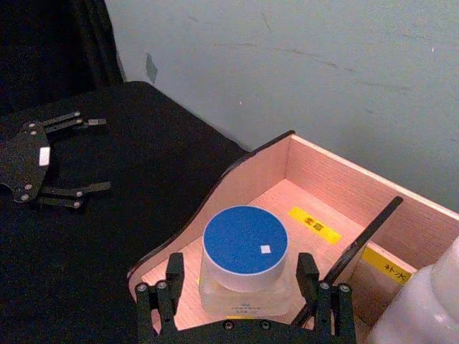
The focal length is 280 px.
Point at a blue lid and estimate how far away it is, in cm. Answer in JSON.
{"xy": [244, 240], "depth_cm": 16.6}
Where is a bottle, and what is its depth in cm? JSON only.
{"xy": [421, 315], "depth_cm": 12.2}
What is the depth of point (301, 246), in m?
0.235
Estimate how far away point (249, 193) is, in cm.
26.9
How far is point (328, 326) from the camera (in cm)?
11.7
